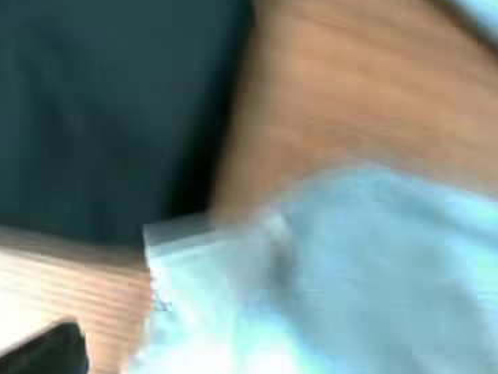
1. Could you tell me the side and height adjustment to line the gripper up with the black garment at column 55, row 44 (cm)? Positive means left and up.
[6.2, 5.5]
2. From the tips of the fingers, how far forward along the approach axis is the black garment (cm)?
4.5
